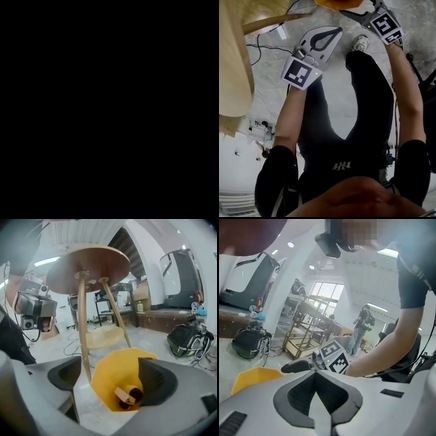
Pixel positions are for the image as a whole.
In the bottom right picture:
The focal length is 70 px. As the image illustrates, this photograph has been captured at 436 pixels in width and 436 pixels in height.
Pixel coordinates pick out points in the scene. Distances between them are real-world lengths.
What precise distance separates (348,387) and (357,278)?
370.2cm

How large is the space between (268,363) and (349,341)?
91.73 inches

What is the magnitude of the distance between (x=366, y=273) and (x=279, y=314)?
311.0 cm

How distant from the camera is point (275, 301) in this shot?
0.858m

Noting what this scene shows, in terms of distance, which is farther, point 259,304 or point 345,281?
point 345,281

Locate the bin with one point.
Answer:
(257, 377)

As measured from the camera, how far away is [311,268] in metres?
5.551

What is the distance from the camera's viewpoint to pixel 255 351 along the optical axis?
440 millimetres

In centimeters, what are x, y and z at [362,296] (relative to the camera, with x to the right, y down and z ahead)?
(203.9, -178.0, 407.8)

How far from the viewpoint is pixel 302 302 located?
94.0 cm

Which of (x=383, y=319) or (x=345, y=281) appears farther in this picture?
(x=383, y=319)

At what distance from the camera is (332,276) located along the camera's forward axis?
18.388 feet

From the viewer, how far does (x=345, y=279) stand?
289.4 centimetres

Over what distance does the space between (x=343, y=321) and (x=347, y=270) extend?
138.00 inches

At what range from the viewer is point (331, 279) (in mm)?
6053

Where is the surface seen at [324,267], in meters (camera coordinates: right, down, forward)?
(-0.079, -4.905, 5.229)

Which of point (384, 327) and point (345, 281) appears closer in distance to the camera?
point (345, 281)

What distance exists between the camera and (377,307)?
3803 millimetres
